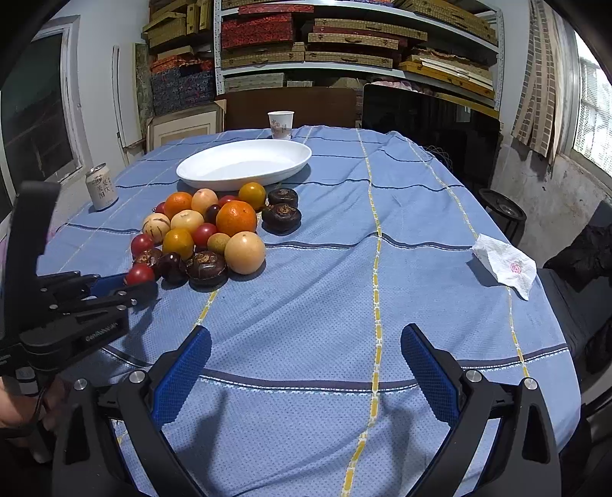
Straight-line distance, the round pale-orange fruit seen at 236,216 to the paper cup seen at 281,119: 45.8 cm.
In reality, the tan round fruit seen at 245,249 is 3.9 cm wide.
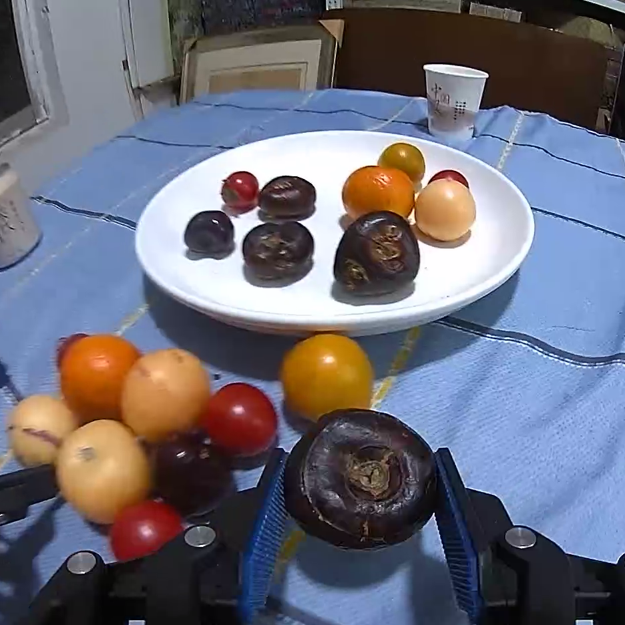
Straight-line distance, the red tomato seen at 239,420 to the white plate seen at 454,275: 14.7 cm.
